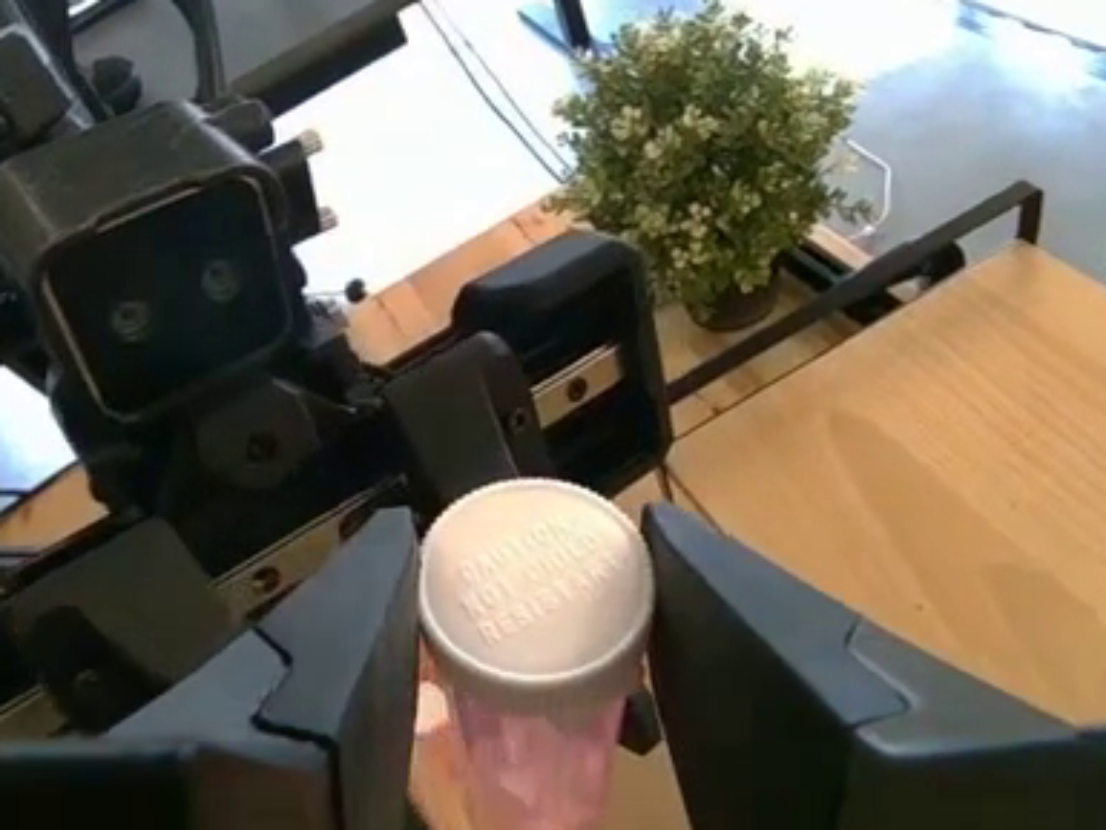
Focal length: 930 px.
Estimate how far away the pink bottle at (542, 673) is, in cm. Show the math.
Actual size ~ 2.0 cm
Edges: (440, 673), (639, 673)
Apparent size = 639 - 440 = 199 px
Depth = focal length * actual size / apparent size = 930 * 2.0 / 199 = 9.3 cm
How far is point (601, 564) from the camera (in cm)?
9.8
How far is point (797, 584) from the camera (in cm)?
8.3
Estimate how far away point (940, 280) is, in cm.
44.3
